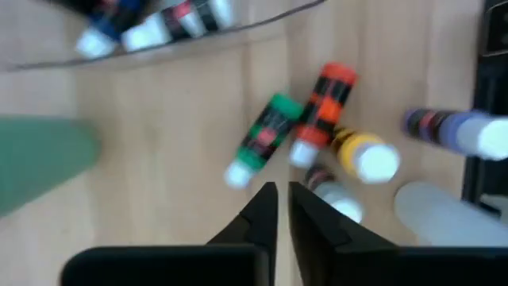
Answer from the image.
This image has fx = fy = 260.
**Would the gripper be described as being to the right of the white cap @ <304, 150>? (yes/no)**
No

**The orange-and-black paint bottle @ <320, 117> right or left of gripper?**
Right

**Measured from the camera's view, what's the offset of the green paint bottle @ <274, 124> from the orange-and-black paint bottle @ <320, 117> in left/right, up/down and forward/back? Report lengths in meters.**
Left by 0.042 m / down by 0.005 m / forward by 0.004 m

